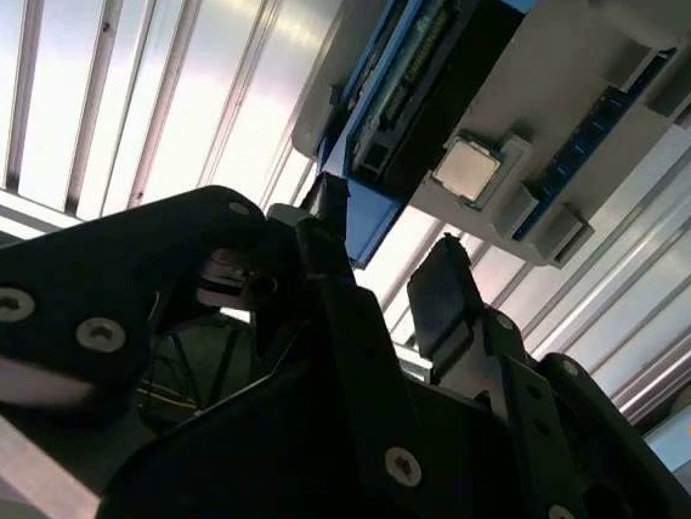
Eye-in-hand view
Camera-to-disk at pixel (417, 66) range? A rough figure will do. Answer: 6 inches
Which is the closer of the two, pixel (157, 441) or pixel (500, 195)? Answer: Pixel (157, 441)
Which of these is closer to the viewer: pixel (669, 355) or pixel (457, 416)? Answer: Pixel (457, 416)
